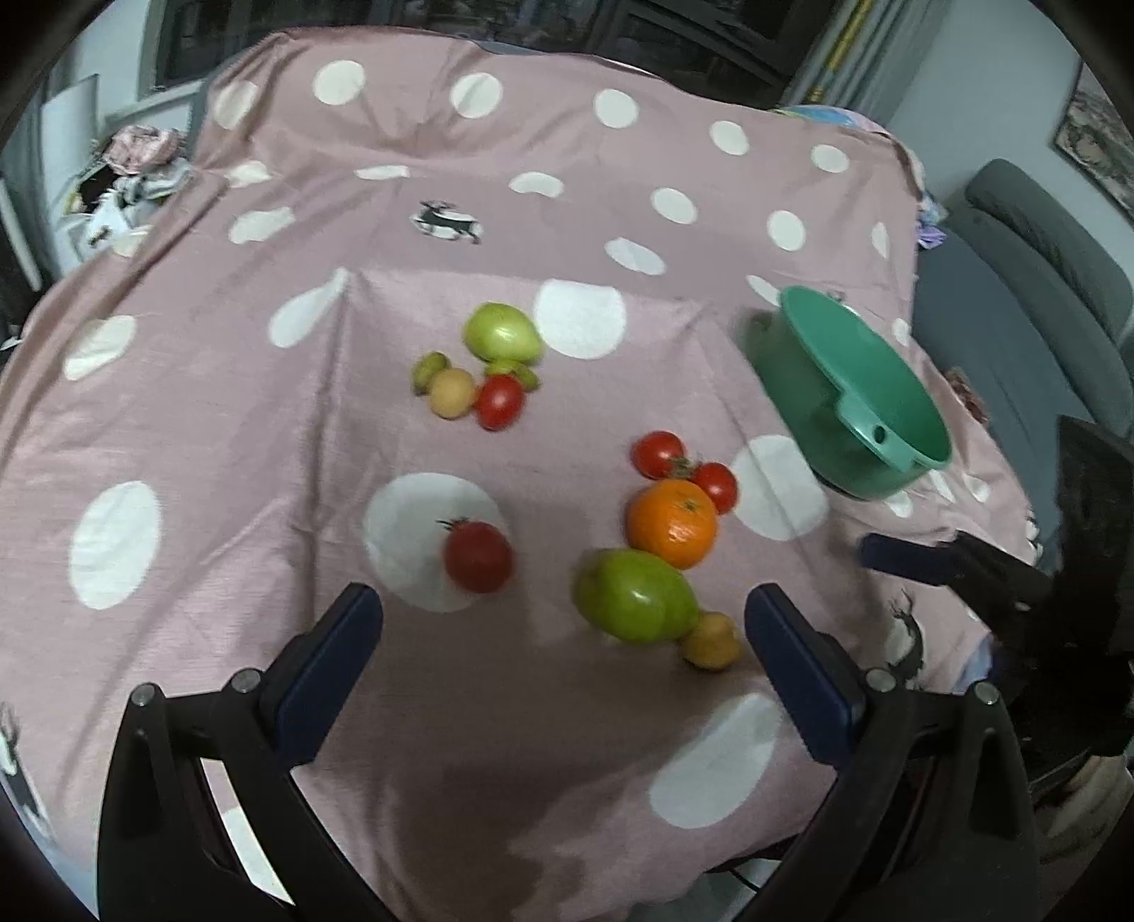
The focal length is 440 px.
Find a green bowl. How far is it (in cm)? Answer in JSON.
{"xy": [868, 427], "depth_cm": 22.5}
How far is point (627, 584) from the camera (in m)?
0.165
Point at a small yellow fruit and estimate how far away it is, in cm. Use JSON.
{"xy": [710, 645], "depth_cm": 16.9}
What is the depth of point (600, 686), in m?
0.164
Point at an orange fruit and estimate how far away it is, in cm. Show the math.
Position in the image: (671, 520)
Opposite edges: (631, 501), (715, 539)
Size in pixels = sqrt((715 - 631)^2 + (539 - 501)^2) = 92 px
Physical size: about 4.4 cm
Depth = focal length * physical size / size in pixels = 440 * 4.4 / 92 = 21.0 cm
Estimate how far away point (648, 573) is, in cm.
16.9
